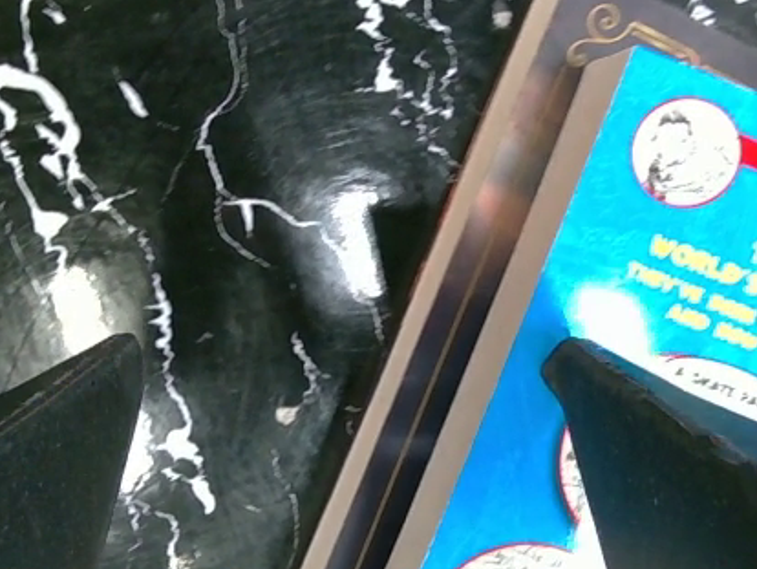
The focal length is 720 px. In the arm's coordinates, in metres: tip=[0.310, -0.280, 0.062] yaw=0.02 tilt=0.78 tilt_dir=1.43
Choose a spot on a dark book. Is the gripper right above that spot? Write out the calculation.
Dark book: pixel (587, 17)
Going straight down, the gripper lands at: (329, 316)
Error right in the image ~ 0.062 m
Error up in the image ~ 0.078 m
Image right, in the arm's axes = (cos(yaw), sin(yaw)) = (cos(0.02), sin(0.02)) = (1.000, 0.020)
Image up, in the arm's axes = (-sin(yaw), cos(yaw)) = (-0.020, 1.000)
Move = error right * image right + error up * image up = 0.062 * (1.000, 0.020) + 0.078 * (-0.020, 1.000) = (0.060, 0.079) m
New position = tip + move = (0.310, -0.280) + (0.060, 0.079) = (0.370, -0.201) m
Distance to move = sqrt(0.060**2 + 0.079**2) = 0.099 m
Lined up (within 0.02 m)? 0.099 >= 0.02, so no
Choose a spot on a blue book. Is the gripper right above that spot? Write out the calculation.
Blue book: pixel (725, 236)
Going straight down, the gripper lands at: (329, 316)
Error right in the image ~ 0.076 m
Error up in the image ~ 0.025 m
Image right, in the arm's axes = (cos(yaw), sin(yaw)) = (cos(0.02), sin(0.02)) = (1.000, 0.020)
Image up, in the arm's axes = (-sin(yaw), cos(yaw)) = (-0.020, 1.000)
Move = error right * image right + error up * image up = 0.076 * (1.000, 0.020) + 0.025 * (-0.020, 1.000) = (0.075, 0.027) m
New position = tip + move = (0.310, -0.280) + (0.075, 0.027) = (0.385, -0.253) m
Distance to move = sqrt(0.075**2 + 0.027**2) = 0.080 m
Lined up (within 0.02 m)? 0.080 >= 0.02, so no
